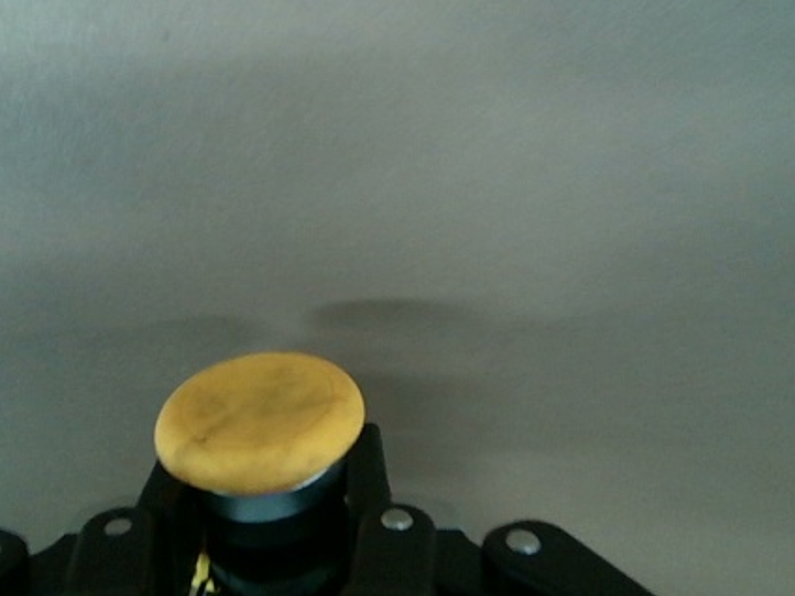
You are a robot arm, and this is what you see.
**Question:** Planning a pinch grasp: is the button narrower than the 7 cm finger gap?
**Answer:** yes

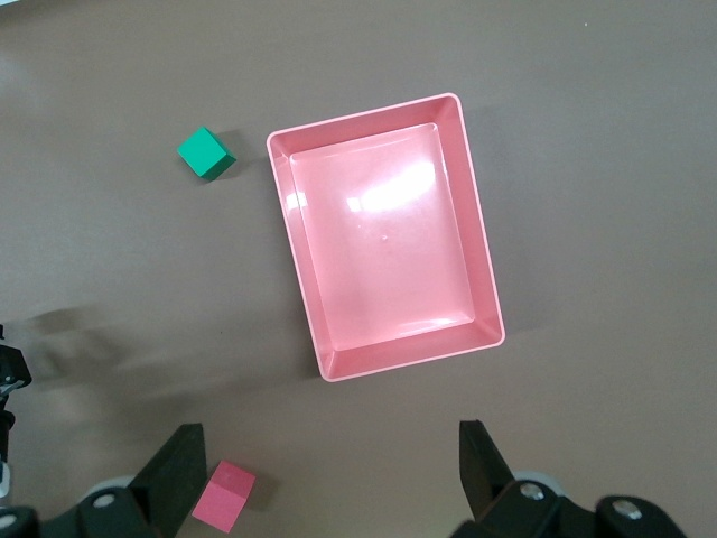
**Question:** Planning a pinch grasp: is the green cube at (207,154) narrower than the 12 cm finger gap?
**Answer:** yes

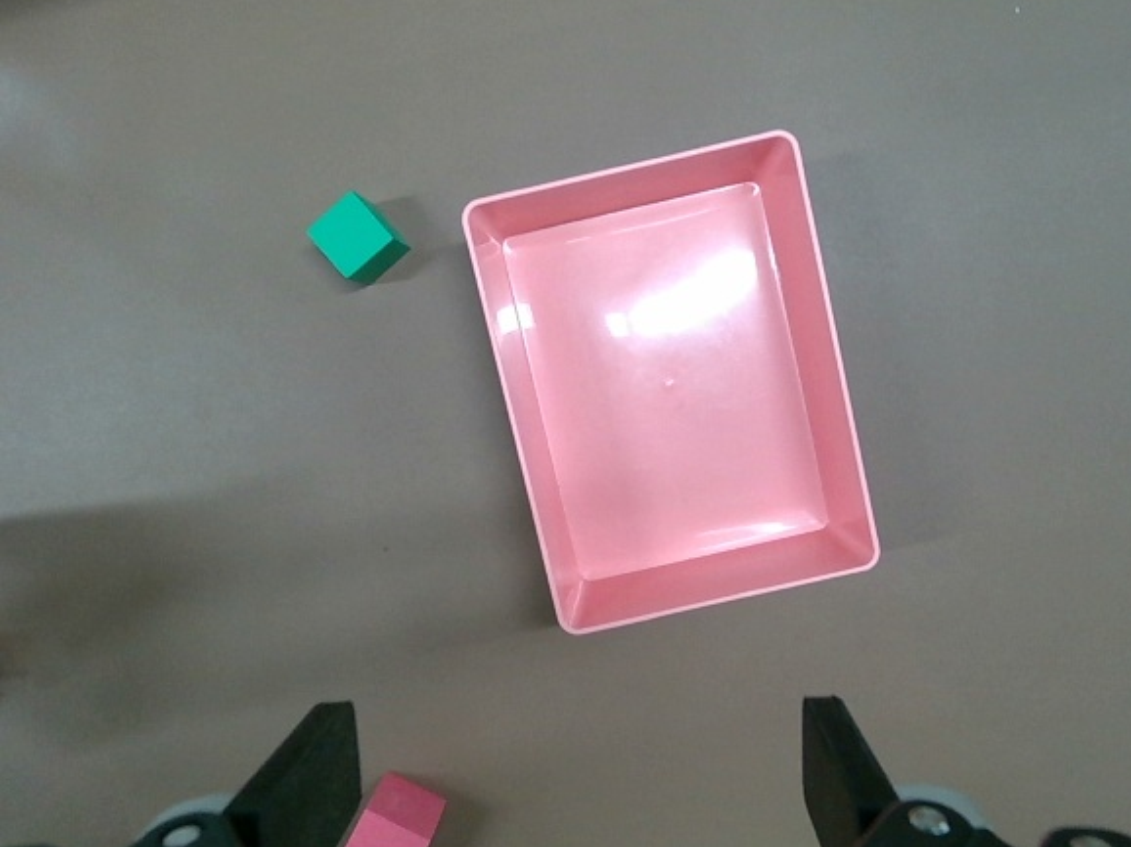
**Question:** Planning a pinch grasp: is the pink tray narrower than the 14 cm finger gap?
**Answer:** no

